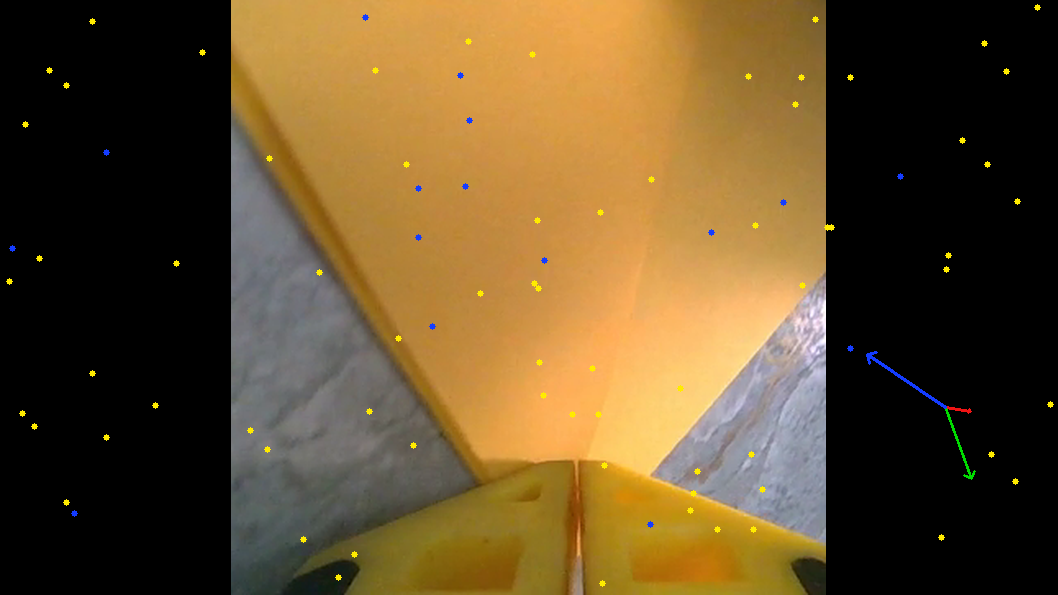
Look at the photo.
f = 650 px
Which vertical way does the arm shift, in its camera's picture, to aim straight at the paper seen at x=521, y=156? up
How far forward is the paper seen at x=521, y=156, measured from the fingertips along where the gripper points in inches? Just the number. 0.2
